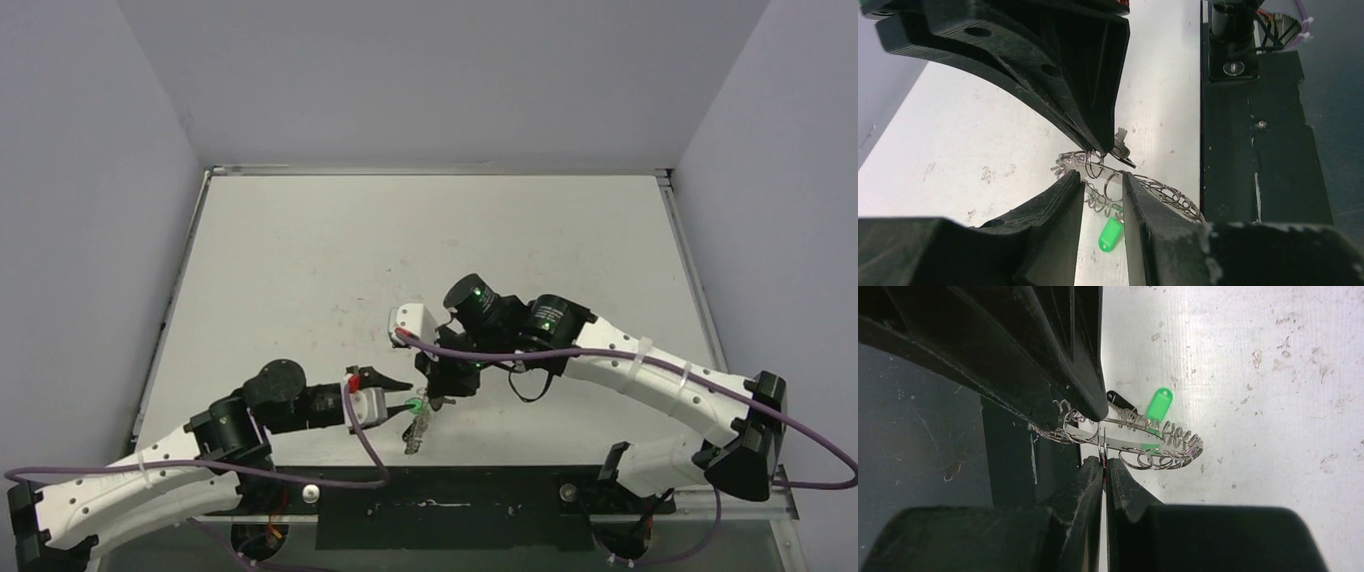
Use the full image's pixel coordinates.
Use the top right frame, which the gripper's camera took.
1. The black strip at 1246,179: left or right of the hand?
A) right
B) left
A
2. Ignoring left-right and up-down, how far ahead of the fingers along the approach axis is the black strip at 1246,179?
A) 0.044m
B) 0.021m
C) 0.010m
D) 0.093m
D
